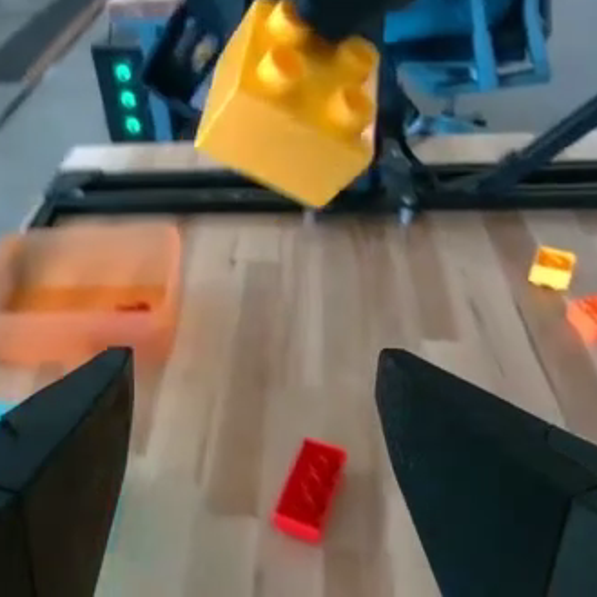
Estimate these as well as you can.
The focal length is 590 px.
Q1. From the point of view of a person staring straight into this camera, is the small yellow block near (554, 264) toward their right or left?
A1. left

Q2. Would the small yellow block near (554, 264) need a longer hook than the yellow studded block near (287, 122) to pull it in to the camera?
A2. yes

Q3. Switching this landscape shot to portrait by rotating it 90 degrees to the left, is the yellow studded block near (287, 122) above or below the small yellow block near (554, 264)?
A3. below

